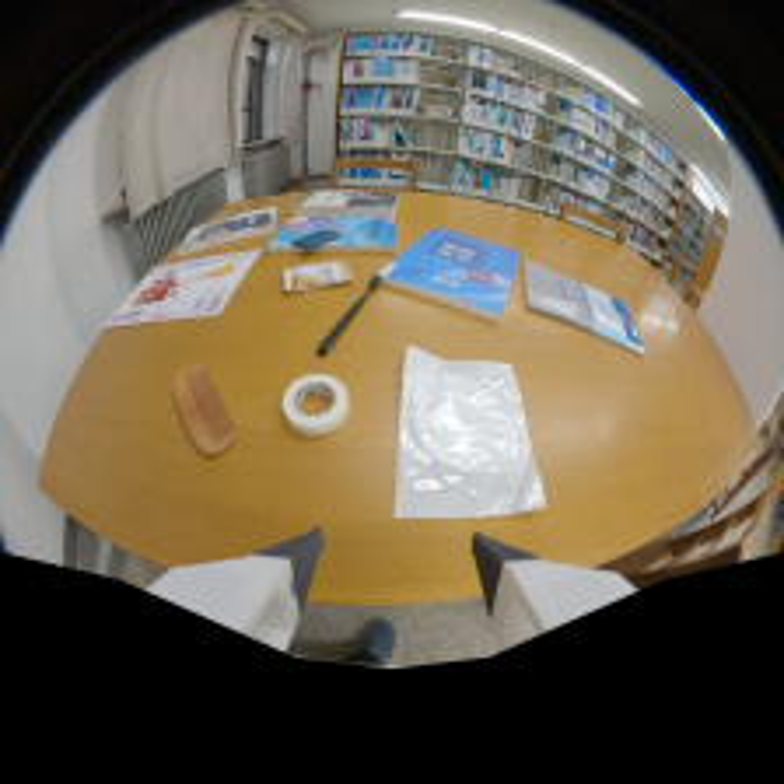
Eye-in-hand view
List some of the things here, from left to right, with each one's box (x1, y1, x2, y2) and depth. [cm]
1. white magazine: [105, 252, 262, 329]; 45.3 cm
2. brown wooden comb: [175, 364, 238, 455]; 28.8 cm
3. blue book: [266, 217, 396, 252]; 57.1 cm
4. white tape roll: [284, 374, 350, 434]; 31.0 cm
5. small snack packet: [284, 262, 354, 290]; 45.0 cm
6. wooden chair: [329, 158, 420, 189]; 104.8 cm
7. blue book: [382, 228, 518, 322]; 49.8 cm
8. clear plastic bag: [396, 346, 546, 518]; 29.9 cm
9. wooden chair: [560, 203, 623, 242]; 94.5 cm

